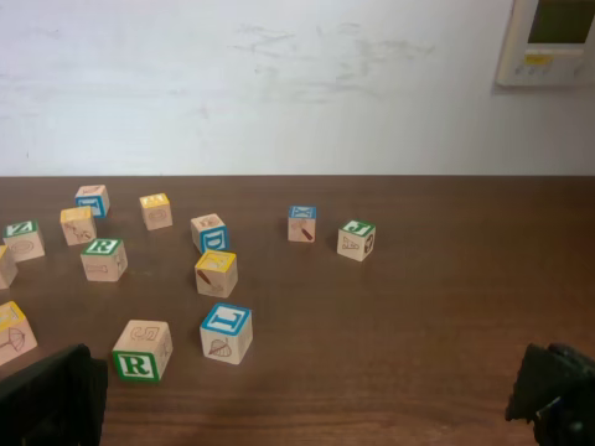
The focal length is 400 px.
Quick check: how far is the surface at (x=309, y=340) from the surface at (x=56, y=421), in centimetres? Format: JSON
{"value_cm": 27.2}
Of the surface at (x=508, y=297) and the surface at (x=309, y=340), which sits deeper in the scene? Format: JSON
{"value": "surface at (x=508, y=297)"}
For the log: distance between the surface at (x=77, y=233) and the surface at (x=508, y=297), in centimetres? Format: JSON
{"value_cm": 45.6}
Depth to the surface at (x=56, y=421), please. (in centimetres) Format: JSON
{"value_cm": 7.1}
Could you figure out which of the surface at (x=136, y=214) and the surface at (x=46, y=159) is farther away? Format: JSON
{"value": "surface at (x=46, y=159)"}
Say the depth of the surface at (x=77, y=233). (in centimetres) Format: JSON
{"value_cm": 44.5}
